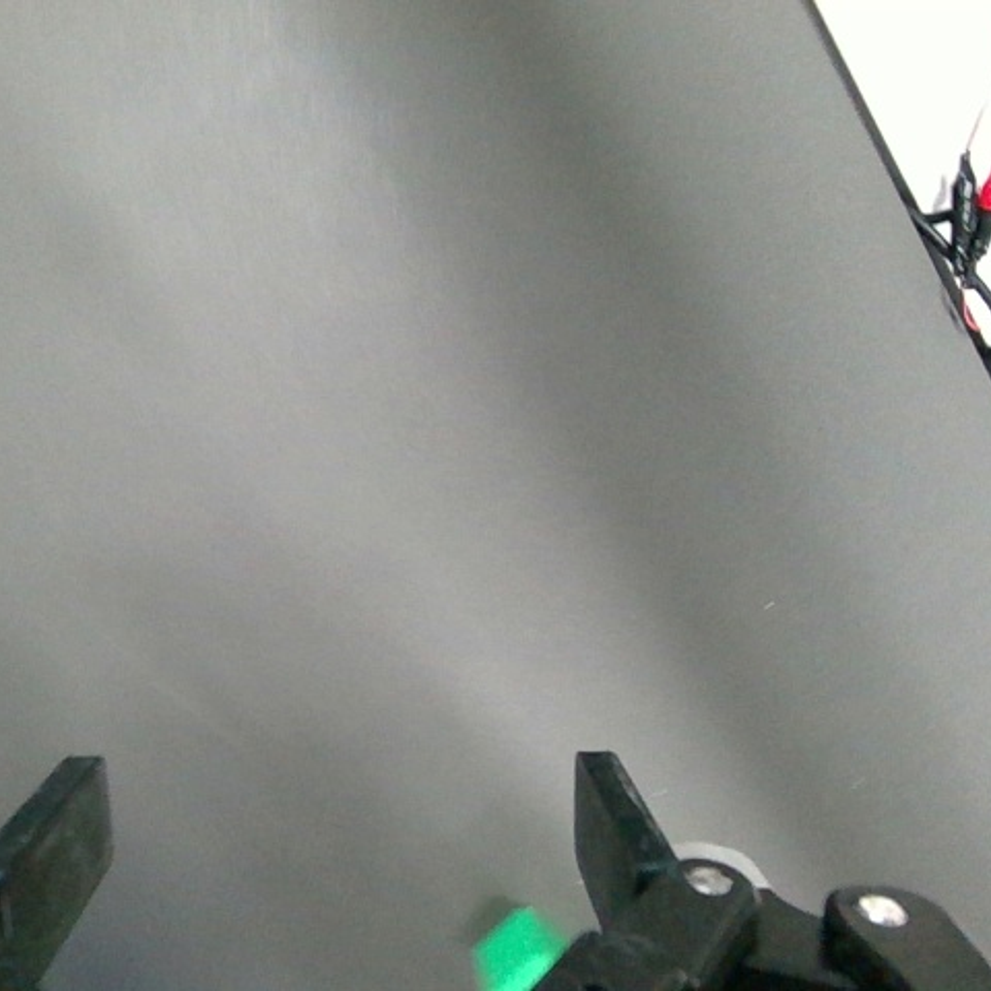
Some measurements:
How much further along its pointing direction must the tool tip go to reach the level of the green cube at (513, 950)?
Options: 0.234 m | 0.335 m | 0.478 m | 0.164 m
0.234 m
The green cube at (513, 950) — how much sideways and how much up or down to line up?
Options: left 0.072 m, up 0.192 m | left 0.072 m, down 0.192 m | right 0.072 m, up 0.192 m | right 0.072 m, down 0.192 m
right 0.072 m, down 0.192 m
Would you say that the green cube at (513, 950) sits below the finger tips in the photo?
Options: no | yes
yes
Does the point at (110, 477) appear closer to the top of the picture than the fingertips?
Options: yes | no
yes
